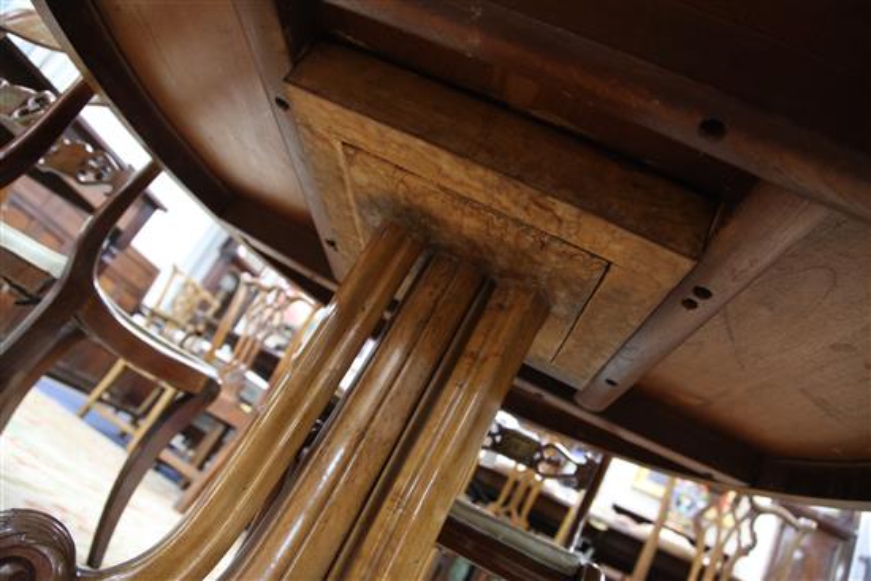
### What gripper opening do I need for the chair leg @ (x=146, y=463)?
A: 0.01 m B: 0.02 m C: 0.05 m
C

### The chair leg @ (x=146, y=463), length end to end?
A: 0.27 m B: 0.12 m C: 0.41 m D: 0.18 m
C

### Along the viewing direction, how far away is the chair leg @ (x=146, y=463)?
A: 1.23 m B: 0.60 m
A

